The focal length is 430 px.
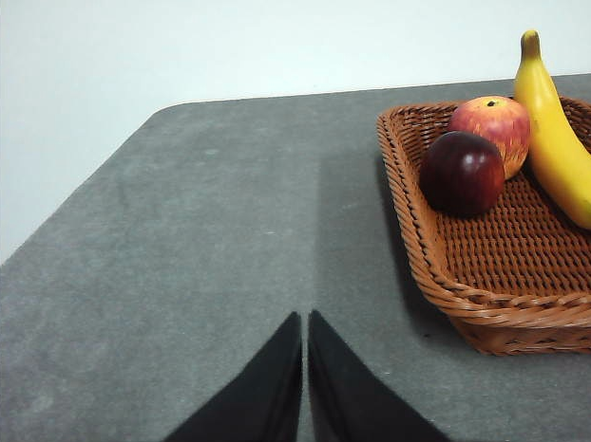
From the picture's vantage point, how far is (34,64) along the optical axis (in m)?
0.70

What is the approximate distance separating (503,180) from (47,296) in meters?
0.36

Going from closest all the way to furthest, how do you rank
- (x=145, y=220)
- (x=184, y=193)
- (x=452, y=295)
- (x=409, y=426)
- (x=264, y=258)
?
1. (x=409, y=426)
2. (x=452, y=295)
3. (x=264, y=258)
4. (x=145, y=220)
5. (x=184, y=193)

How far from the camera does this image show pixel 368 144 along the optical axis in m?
0.51

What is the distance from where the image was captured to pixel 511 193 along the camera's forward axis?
370 millimetres

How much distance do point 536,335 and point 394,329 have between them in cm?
8.0

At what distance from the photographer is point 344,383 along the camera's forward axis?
0.08m

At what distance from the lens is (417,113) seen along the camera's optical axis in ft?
1.40

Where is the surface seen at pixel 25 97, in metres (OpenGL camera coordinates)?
(-0.449, 0.206, -0.730)

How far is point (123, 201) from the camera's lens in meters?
0.45

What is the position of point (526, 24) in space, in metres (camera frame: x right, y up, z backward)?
(0.343, 0.293, -0.634)

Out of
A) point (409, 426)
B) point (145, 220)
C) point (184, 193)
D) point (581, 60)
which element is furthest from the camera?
point (581, 60)

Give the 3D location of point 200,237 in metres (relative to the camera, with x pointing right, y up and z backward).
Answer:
(-0.083, -0.015, -0.382)

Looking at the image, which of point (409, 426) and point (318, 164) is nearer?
point (409, 426)

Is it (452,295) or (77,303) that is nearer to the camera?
(452,295)

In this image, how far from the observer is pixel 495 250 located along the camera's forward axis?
1.013 feet

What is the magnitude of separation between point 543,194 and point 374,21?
0.40 metres

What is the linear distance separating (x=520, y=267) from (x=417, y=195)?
8.4cm

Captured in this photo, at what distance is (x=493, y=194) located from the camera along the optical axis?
0.33m

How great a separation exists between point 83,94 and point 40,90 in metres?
0.07

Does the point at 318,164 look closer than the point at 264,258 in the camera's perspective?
No

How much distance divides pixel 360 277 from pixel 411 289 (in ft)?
0.12

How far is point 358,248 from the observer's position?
13.60 inches
